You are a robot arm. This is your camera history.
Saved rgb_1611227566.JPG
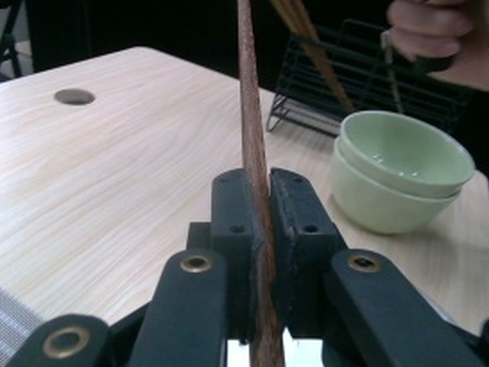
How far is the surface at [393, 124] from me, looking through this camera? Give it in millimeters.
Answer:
417 mm.
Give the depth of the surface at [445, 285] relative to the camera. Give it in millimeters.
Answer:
351 mm.
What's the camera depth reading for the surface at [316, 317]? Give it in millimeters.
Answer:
82 mm.
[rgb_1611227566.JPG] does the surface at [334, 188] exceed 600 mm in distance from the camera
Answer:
No.
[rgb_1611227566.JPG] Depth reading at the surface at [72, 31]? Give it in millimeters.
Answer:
1447 mm.
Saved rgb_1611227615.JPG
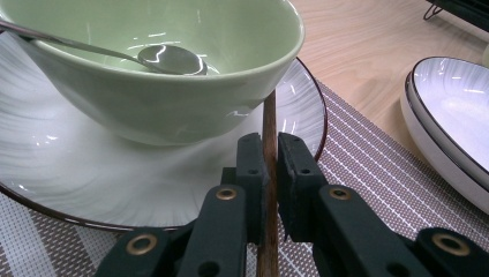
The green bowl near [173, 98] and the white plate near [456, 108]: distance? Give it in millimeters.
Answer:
273 mm.
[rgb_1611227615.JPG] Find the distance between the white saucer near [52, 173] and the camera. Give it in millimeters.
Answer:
109 mm.
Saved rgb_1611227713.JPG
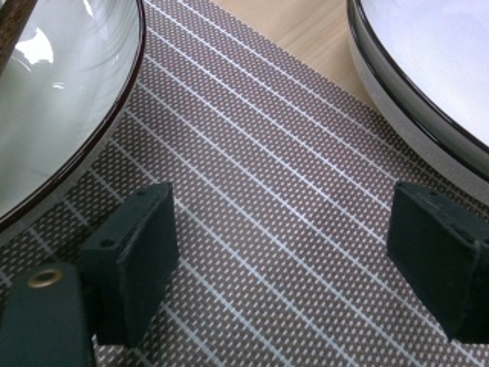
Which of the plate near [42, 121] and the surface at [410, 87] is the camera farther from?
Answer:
The plate near [42, 121].
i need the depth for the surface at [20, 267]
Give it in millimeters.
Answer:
100 mm.
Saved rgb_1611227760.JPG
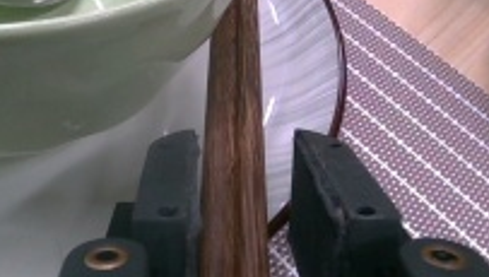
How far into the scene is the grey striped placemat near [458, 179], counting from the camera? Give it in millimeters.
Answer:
177 mm.
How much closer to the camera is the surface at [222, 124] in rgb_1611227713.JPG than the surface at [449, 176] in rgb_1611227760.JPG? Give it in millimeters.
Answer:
44 mm.
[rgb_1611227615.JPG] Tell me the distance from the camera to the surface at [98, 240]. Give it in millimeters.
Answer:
109 mm.
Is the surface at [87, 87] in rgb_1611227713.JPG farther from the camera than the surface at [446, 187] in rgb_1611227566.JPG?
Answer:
No.
